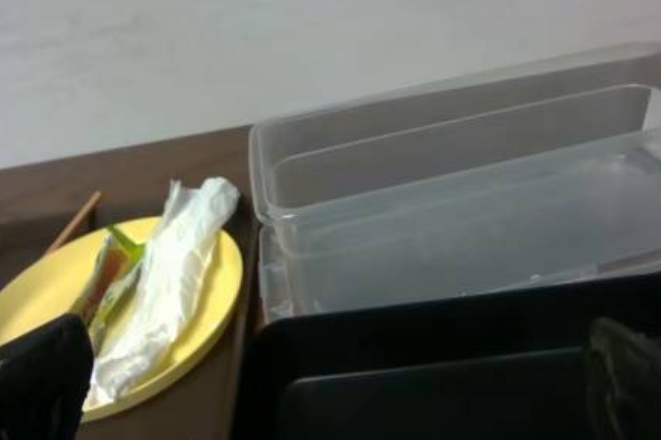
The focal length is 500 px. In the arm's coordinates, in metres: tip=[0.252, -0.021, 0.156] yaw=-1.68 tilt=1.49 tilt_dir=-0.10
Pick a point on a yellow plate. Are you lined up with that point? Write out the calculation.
Yellow plate: pixel (39, 295)
Where the gripper would land if it went straight down: below the picture
Offset right in the picture ~ -0.248 m
Offset up in the picture ~ 0.212 m
Picture right, in the arm's axes = (cos(yaw), sin(yaw)) = (cos(-1.68), sin(-1.68)) = (-0.109, -0.994)
Picture up, in the arm's axes = (-sin(yaw), cos(yaw)) = (0.994, -0.109)
Move = offset right * picture right + offset up * picture up = -0.248 * (-0.109, -0.994) + 0.212 * (0.994, -0.109) = (0.238, 0.223) m
Goal = tip + move = (0.252, -0.021) + (0.238, 0.223) = (0.490, 0.202) m
Length of the move = sqrt(0.238**2 + 0.223**2) = 0.326 m
Lined up (within 0.02 m)? 0.326 >= 0.02, so no
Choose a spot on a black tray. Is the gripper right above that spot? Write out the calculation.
Black tray: pixel (445, 377)
Where the gripper would land if it went straight down: below the picture
Offset right in the picture ~ 0.033 m
Offset up in the picture ~ 0.114 m
Picture right, in the arm's axes = (cos(yaw), sin(yaw)) = (cos(-1.68), sin(-1.68)) = (-0.109, -0.994)
Picture up, in the arm's axes = (-sin(yaw), cos(yaw)) = (0.994, -0.109)
Move = offset right * picture right + offset up * picture up = 0.033 * (-0.109, -0.994) + 0.114 * (0.994, -0.109) = (0.110, -0.045) m
Goal = tip + move = (0.252, -0.021) + (0.110, -0.045) = (0.362, -0.066) m
Length of the move = sqrt(0.110**2 + (-0.045)**2) = 0.119 m
Lined up (within 0.02 m)? 0.119 >= 0.02, so no
